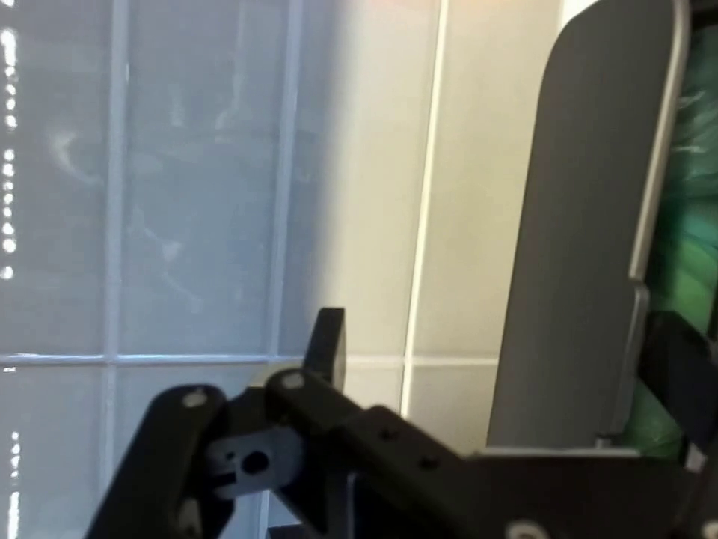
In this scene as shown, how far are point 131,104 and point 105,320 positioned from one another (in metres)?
0.14

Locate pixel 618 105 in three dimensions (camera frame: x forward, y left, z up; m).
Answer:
(0.203, -0.098, 0.062)

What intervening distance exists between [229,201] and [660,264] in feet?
0.89

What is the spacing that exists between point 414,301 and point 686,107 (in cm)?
26.6

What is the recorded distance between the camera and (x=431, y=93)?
40.1cm

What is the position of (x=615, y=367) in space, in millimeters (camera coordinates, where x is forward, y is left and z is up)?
(199, -95, -36)

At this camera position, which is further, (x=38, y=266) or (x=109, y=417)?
(x=109, y=417)

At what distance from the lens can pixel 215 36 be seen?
35.6 centimetres

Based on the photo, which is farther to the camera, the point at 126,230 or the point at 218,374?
the point at 218,374

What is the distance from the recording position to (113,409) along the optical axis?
37.1cm

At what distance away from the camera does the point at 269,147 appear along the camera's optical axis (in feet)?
1.23

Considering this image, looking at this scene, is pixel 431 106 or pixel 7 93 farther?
pixel 431 106

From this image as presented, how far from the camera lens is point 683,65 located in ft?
0.58

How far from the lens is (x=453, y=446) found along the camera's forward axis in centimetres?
45.1

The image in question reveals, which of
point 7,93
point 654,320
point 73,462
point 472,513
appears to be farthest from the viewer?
point 73,462

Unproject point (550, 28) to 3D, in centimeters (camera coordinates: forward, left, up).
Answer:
(42.2, -14.9, 18.8)

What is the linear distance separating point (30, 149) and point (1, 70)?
0.04 m

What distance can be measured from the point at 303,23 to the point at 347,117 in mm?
67

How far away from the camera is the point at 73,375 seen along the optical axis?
14.24 inches

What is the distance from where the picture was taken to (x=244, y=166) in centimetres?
37.2

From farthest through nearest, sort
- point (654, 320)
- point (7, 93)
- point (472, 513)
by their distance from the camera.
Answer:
point (7, 93) > point (654, 320) > point (472, 513)

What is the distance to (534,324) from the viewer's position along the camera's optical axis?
0.25 m

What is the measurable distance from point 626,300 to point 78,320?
0.32 metres
